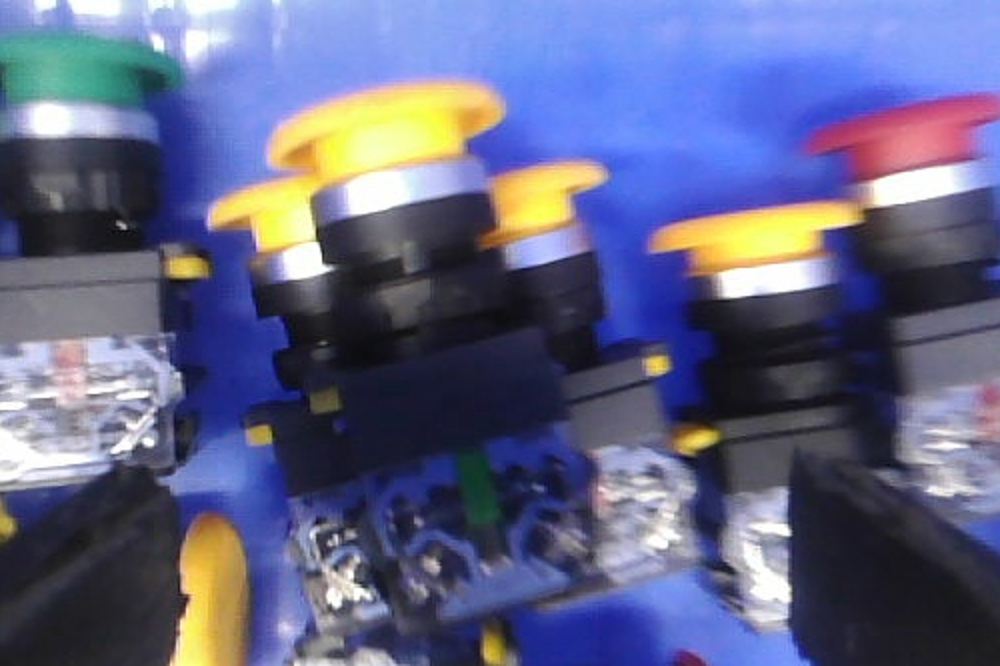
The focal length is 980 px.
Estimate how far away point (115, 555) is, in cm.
8.9
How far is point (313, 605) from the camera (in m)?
0.170
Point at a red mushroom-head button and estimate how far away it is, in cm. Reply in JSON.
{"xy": [925, 133], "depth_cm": 18.1}
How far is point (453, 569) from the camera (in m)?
0.144
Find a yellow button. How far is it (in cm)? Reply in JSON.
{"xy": [409, 123], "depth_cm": 14.6}
